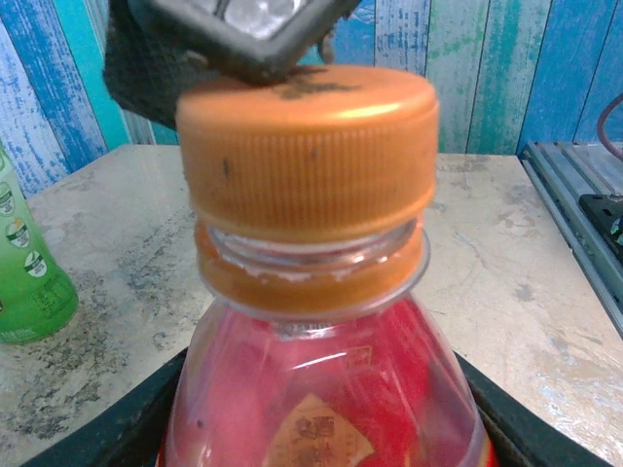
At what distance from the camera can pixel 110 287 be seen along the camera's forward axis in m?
0.369

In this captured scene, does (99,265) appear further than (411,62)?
No

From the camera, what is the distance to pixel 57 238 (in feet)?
1.480

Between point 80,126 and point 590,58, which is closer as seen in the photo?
point 590,58

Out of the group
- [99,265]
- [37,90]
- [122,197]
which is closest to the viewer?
[99,265]

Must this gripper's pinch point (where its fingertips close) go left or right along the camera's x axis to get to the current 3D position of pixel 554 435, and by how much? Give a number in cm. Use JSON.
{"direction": "right", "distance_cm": 3.5}

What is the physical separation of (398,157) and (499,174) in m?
0.551

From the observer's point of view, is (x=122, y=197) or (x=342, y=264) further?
(x=122, y=197)

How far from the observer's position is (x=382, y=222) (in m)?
0.051

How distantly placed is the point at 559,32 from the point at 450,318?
493 millimetres

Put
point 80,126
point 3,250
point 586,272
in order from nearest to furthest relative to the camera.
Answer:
point 3,250, point 586,272, point 80,126

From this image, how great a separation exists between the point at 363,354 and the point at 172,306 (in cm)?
31.5

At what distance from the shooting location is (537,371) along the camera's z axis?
0.867 feet

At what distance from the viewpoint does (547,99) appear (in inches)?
23.32

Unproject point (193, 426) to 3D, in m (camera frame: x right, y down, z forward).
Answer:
(-0.020, 0.032, 0.064)

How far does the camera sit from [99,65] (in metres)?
0.688

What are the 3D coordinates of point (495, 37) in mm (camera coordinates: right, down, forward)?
(273, -294, 562)

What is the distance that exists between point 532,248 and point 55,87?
722 millimetres

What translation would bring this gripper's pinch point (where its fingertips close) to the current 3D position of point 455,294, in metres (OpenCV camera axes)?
(0.124, 0.020, 0.239)

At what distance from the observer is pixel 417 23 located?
22.59 inches

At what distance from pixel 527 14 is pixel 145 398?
0.674 m

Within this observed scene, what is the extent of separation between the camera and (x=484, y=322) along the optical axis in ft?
1.001

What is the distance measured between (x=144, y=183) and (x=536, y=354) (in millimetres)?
541

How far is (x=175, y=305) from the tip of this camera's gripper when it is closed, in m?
0.280

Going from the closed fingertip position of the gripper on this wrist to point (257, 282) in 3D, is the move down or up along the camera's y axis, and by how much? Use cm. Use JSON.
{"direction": "up", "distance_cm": 2.6}

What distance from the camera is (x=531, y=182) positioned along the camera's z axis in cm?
53.1

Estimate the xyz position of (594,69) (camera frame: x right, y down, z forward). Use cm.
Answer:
(41.7, -24.4, 55.8)
